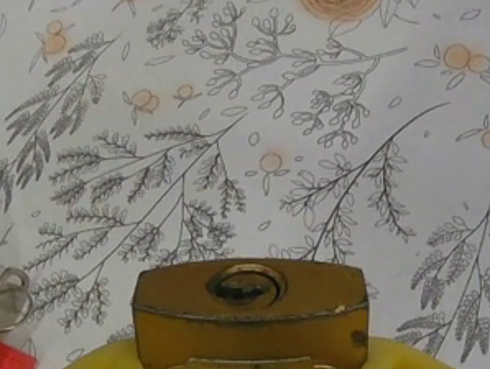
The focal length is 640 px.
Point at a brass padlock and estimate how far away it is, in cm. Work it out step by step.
Position in the image: (252, 345)
Edge pixels: (142, 361), (364, 361)
Size in pixels = 364 − 142 = 222 px
Physical size ≈ 2.9 cm
Depth = focal length × physical size / size in pixels = 640 × 2.9 / 222 = 8.4 cm
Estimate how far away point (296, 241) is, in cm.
24.9
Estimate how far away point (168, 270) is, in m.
0.093
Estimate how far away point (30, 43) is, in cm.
32.1
